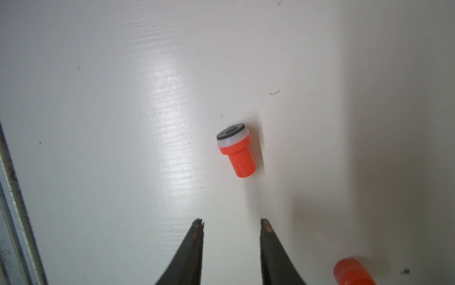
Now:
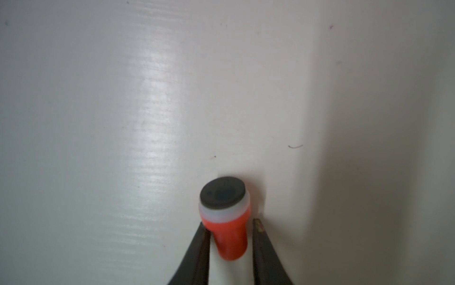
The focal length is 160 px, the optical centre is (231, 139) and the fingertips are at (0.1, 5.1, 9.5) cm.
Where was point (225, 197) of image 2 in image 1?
[231, 131]
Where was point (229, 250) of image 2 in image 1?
[243, 169]
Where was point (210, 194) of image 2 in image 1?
[222, 134]
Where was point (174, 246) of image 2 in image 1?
[209, 187]
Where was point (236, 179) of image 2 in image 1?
[239, 124]
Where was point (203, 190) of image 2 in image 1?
[218, 134]
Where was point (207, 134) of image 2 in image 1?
[213, 101]
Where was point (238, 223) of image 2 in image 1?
[243, 145]
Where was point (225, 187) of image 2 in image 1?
[231, 128]
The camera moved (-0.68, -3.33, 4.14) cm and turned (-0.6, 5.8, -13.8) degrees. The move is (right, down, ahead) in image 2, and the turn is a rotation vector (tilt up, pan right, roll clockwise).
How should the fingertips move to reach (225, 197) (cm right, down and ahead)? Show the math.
In image 1: (231, 131)
Lens distortion: small
Corrected for the turn = (231, 131) rotated by (0.6, -5.8, 13.8) degrees = (217, 128)
Disparity in y = 128 - 197 = -69 px
Pixels from centre = 128 - 139 = -11 px
Depth = (focal length · move down - pixels from centre · move ahead) / disparity = (160 · (-3.33) - (-11) · 4.14) / (-69) = (-532.8 - (-45.54)) / (-69) = -487.26 / (-69) = 7.1 cm
Right of the camera ≈ -0.2 cm
Down from the camera ≈ 2.4 cm
From the fingertips = (right, down, depth) - fingertips = (-0.2, 2.4, 7.1) - (0.1, 5.1, 9.5) = (-0.3, -2.7, -2.4) cm
If I closed now, would that point be between the fingertips? no
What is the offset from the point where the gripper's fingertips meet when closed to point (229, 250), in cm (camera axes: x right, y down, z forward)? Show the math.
In image 1: (243, 169)
Lens distortion: small
Corrected for the turn = (243, 169) rotated by (0.6, -5.8, 13.8) degrees = (220, 167)
Disparity in y = 167 - 250 = -83 px
Pixels from centre = 167 - 139 = 28 px
Depth = (focal length · move down - pixels from centre · move ahead) / disparity = (160 · (-3.33) - 28 · 4.14) / (-83) = (-532.8 - 115.92) / (-83) = -648.72 / (-83) = 7.8 cm
Right of the camera ≈ -0.1 cm
Down from the camera ≈ 5.1 cm
From the fingertips = (right, down, depth) - fingertips = (-0.1, 5.1, 7.8) - (0.1, 5.1, 9.5) = (-0.2, 0.0, -1.7) cm
If I closed now, would that point be between the fingertips? yes
